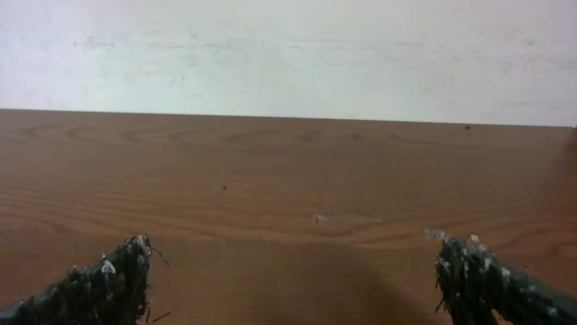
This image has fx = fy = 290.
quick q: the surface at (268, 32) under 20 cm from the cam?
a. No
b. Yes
a.

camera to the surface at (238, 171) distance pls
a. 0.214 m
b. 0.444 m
b.

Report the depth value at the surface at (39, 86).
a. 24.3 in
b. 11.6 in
a.

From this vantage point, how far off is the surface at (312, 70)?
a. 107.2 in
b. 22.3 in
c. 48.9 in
b.

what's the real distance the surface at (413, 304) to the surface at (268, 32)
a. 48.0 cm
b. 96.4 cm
a.

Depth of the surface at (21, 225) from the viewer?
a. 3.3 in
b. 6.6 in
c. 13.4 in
c.

